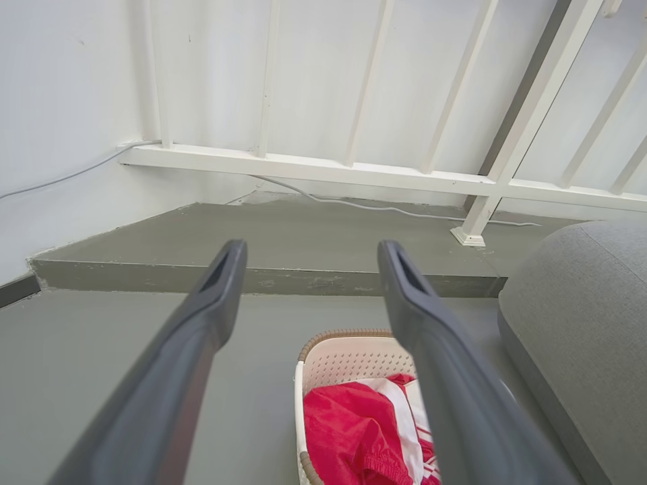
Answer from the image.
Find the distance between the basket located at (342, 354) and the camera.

518 mm

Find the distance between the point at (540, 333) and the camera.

574 mm

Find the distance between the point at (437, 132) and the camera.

734 mm

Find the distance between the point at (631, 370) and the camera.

434 mm

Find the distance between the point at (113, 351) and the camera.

548 mm

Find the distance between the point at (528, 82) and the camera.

912 mm

